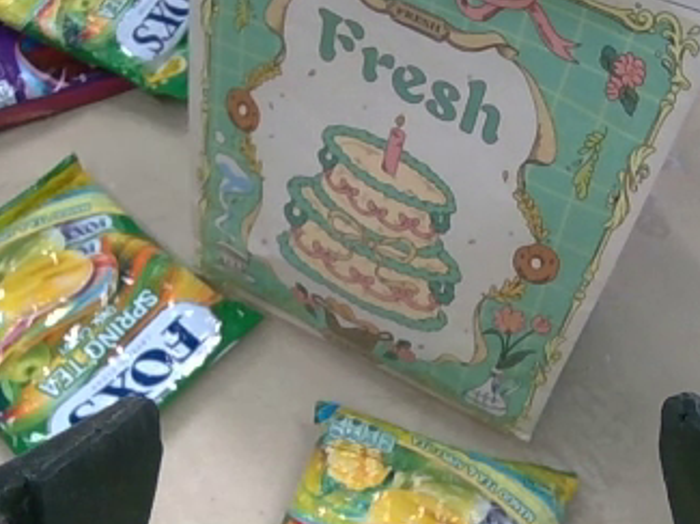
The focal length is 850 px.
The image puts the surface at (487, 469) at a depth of 0.397 meters.
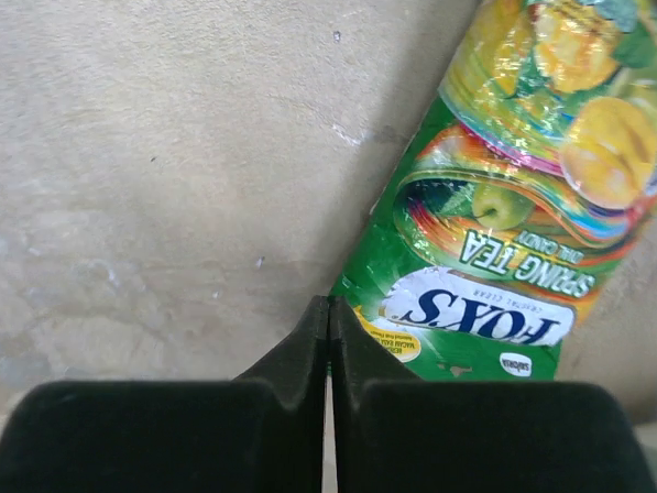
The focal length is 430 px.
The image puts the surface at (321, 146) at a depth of 0.148 meters.
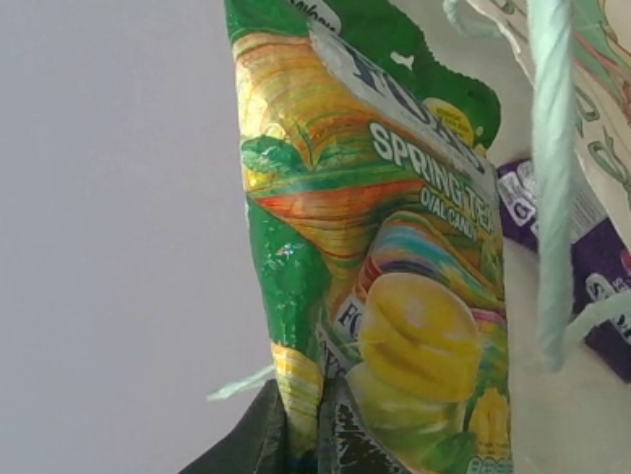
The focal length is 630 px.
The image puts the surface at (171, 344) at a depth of 0.500 meters.
